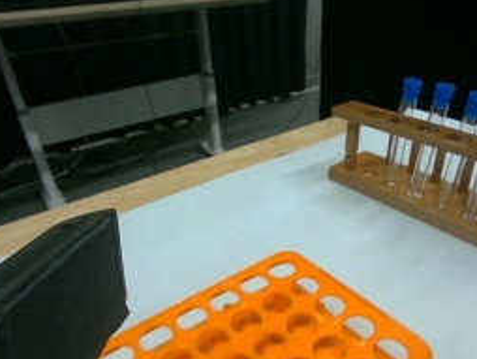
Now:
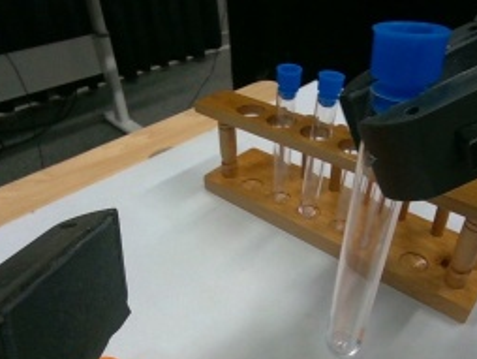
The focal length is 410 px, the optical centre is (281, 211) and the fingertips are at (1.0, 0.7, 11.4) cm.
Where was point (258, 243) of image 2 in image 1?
[373, 215]
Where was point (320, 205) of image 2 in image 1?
[424, 191]
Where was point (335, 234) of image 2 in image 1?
[437, 210]
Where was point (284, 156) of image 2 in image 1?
[396, 155]
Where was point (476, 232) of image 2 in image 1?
out of view
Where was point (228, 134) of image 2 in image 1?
[354, 134]
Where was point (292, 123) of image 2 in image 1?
[409, 123]
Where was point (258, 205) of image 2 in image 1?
[374, 189]
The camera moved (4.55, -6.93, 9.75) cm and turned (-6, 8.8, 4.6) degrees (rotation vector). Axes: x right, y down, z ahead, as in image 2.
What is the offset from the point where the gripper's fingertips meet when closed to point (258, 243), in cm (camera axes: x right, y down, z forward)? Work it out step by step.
Same point in image 1: (373, 215)
Lens distortion: small
With the camera's turn undone = (373, 215) rotated by (6, -8.8, -4.6) degrees = (307, 168)
Disparity in y = 168 − 243 = -75 px
Pixels from centre = 168 − 211 = -43 px
Depth = (focal length × move down − pixels from centre × move ahead) ÷ disparity = (410 × (-6.93) − (-43) × 9.75) ÷ (-75) = (-2841.3 − (-419.25)) ÷ (-75) = -2422.05 ÷ (-75) = 32.3 cm
Right of the camera = (x − centre x) × depth ÷ focal length = (258 − 281) × 32.3 ÷ 410 = -1.8 cm
Down from the camera = (y − centre y) × depth ÷ focal length = (243 − 211) × 32.3 ÷ 410 = 2.5 cm
Offset = (right, down, depth) − fingertips = (-1.8, 2.5, 32.3) − (1.0, 0.7, 11.4) = (-2.8, 1.8, 20.9) cm
Between the fingers? no
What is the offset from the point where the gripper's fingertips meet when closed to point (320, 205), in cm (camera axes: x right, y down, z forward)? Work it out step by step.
Same point in image 1: (424, 191)
Lens distortion: small
With the camera's turn undone = (424, 191) rotated by (6, -8.8, -4.6) degrees = (354, 141)
Disparity in y = 141 − 205 = -64 px
Pixels from centre = 141 − 211 = -70 px
Depth = (focal length × move down − pixels from centre × move ahead) ÷ disparity = (410 × (-6.93) − (-70) × 9.75) ÷ (-64) = (-2841.3 − (-682.5)) ÷ (-64) = -2158.8 ÷ (-64) = 33.7 cm
Right of the camera = (x − centre x) × depth ÷ focal length = (320 − 281) × 33.7 ÷ 410 = 3.2 cm
Down from the camera = (y − centre y) × depth ÷ focal length = (205 − 211) × 33.7 ÷ 410 = -0.5 cm
Offset = (right, down, depth) − fingertips = (3.2, -0.5, 33.7) − (1.0, 0.7, 11.4) = (2.2, -1.2, 22.3) cm
Between the fingers? no
